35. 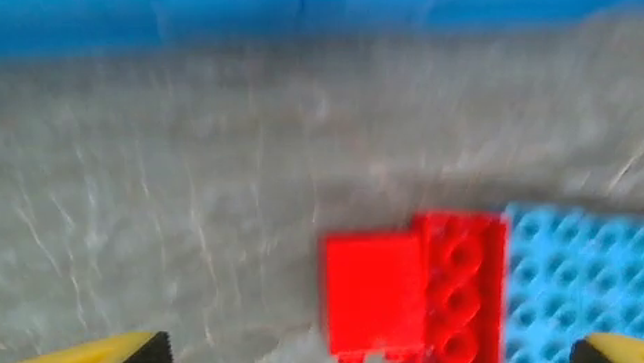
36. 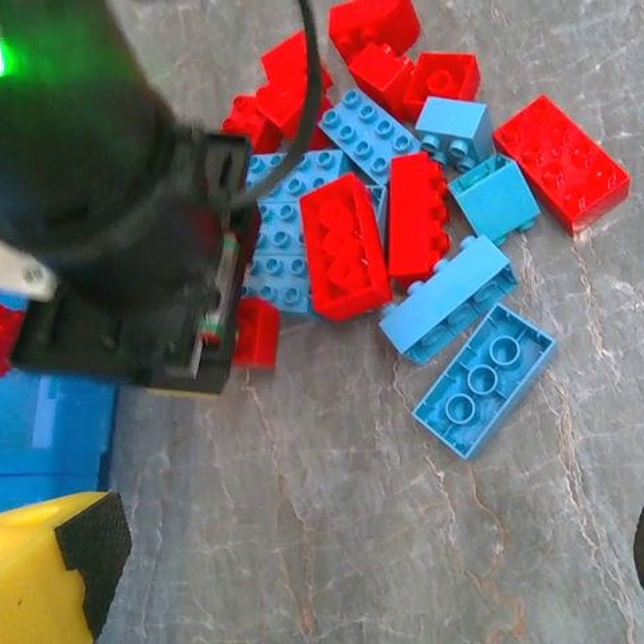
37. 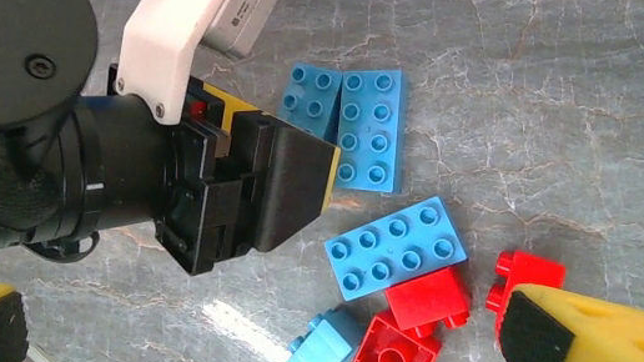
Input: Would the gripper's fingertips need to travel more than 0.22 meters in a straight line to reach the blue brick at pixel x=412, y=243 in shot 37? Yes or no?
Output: No.
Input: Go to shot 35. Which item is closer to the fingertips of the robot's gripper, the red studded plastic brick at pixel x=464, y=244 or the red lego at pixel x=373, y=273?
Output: red lego
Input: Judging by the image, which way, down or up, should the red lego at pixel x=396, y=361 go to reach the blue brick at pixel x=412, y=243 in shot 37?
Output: up
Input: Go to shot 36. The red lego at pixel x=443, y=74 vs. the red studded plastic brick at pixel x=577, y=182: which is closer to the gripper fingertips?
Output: red studded plastic brick
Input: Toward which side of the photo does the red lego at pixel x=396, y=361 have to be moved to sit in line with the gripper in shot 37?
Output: left
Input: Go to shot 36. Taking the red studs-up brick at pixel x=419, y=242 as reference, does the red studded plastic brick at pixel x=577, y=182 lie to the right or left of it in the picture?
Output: right
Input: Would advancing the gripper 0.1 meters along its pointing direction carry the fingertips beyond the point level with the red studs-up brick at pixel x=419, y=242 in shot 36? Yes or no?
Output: No.
